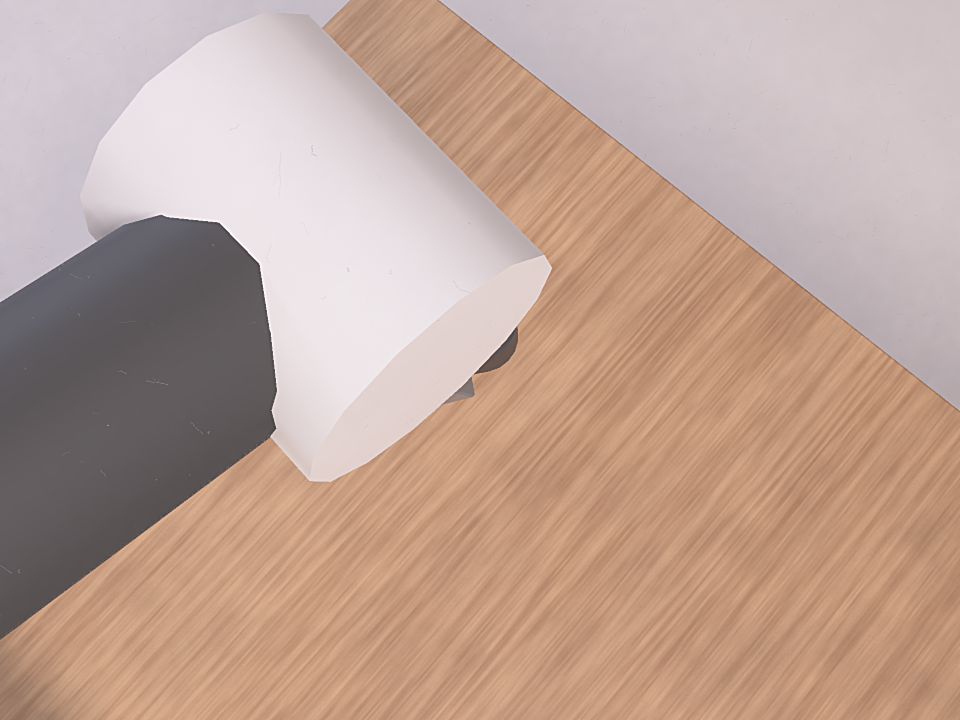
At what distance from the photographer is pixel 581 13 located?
167.2 centimetres

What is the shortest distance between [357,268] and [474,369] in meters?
0.100

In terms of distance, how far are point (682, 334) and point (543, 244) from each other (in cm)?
12.3

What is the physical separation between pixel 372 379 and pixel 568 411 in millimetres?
559

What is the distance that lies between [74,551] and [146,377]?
0.171 ft

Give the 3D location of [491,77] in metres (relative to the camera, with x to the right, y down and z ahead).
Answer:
(0.009, -0.220, 0.971)

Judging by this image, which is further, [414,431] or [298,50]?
[414,431]

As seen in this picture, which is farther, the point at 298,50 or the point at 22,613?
the point at 298,50

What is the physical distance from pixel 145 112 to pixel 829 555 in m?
0.648

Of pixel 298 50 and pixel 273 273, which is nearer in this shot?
pixel 273 273

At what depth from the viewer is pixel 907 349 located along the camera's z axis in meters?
1.553

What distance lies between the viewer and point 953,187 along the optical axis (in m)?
1.611

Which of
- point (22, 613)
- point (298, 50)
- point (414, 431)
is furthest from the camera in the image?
point (414, 431)

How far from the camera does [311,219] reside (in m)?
0.358

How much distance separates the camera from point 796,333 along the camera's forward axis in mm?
918

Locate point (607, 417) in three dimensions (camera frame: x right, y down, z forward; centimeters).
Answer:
(9.2, 4.2, 90.0)

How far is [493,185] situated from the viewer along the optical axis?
947mm

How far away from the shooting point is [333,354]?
0.354 metres

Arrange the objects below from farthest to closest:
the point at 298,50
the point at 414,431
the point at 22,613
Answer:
the point at 414,431 > the point at 298,50 > the point at 22,613

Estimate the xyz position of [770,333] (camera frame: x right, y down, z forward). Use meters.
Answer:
(0.214, -0.020, 0.918)

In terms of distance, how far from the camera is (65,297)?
1.150 feet

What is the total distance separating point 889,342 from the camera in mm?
1555

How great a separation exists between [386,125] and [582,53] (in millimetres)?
1328
